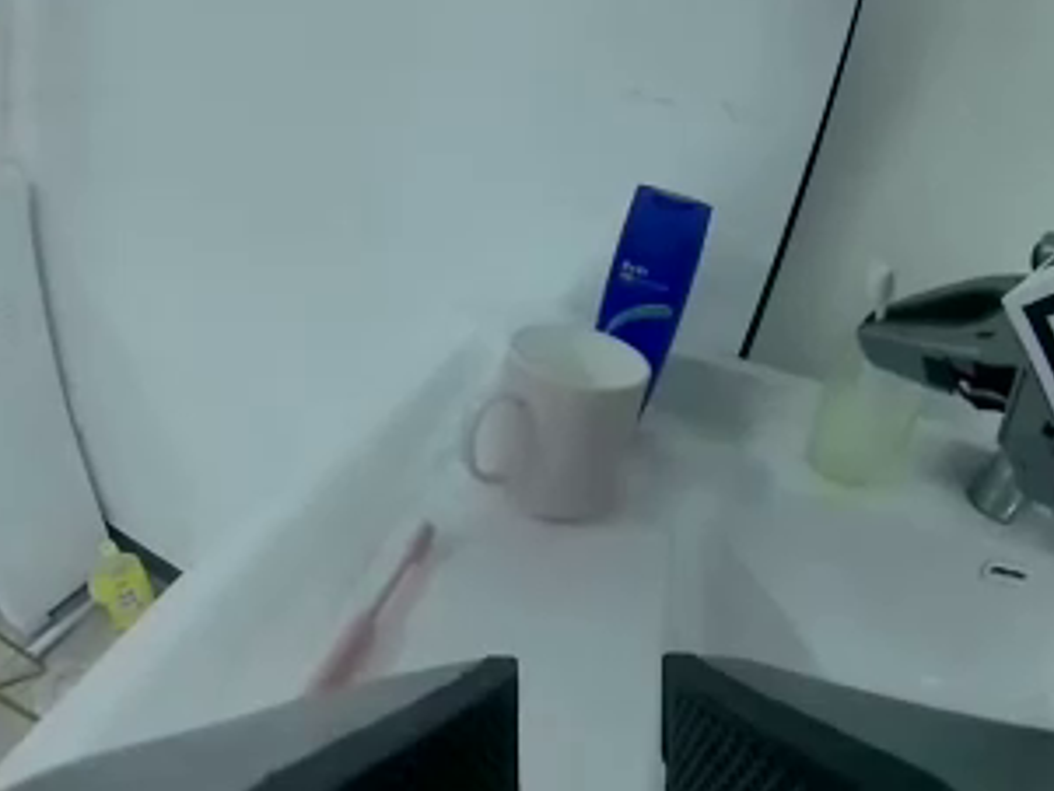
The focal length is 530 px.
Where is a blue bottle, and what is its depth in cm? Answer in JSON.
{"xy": [653, 278], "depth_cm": 33.6}
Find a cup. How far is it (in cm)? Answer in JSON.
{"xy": [859, 425], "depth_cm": 35.6}
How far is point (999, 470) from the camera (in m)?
0.384
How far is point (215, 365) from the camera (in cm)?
61.1
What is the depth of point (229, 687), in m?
0.166
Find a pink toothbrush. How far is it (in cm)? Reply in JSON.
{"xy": [369, 600], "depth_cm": 22.1}
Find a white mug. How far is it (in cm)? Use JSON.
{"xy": [558, 425], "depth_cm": 26.7}
